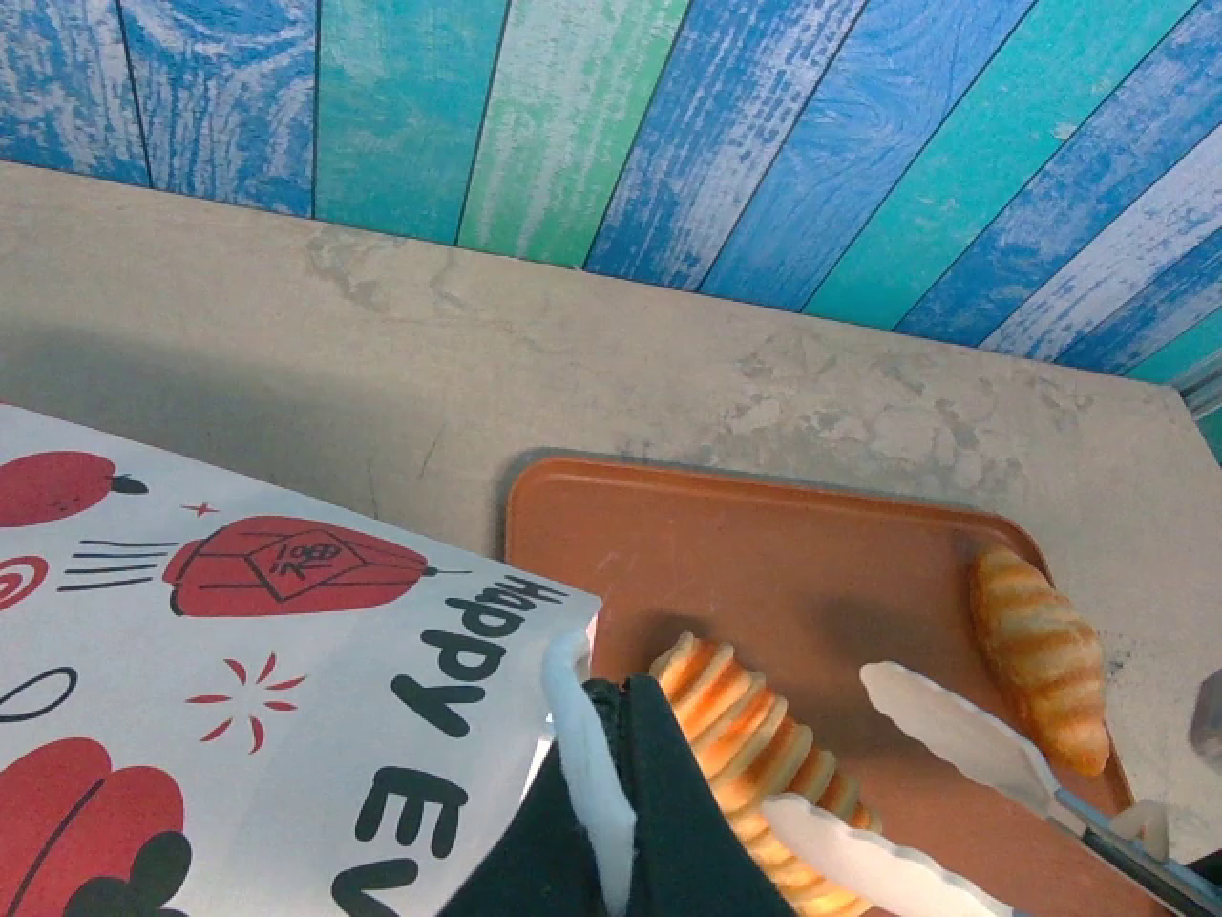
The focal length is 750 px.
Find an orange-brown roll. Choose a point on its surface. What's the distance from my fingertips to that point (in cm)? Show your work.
Where the fingertips would meet: at (619, 718), depth ≈ 9.5 cm
Orange-brown roll: at (1041, 654), depth ≈ 43.5 cm
Forward = object depth - fingertip depth = 43.5 - 9.5 = 34.0 cm
Right of the fingertips ≈ 25.1 cm
Down from the fingertips ≈ 8.2 cm
Distance = √(forward² + right² + down²) = √(34.0² + 25.1² + 8.2²) = 43.0 cm
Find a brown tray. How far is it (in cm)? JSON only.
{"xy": [802, 554], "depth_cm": 46.0}
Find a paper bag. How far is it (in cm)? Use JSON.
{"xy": [249, 631], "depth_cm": 16.0}
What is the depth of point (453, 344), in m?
0.46
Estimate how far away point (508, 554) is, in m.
0.39
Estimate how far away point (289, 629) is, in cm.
16.3
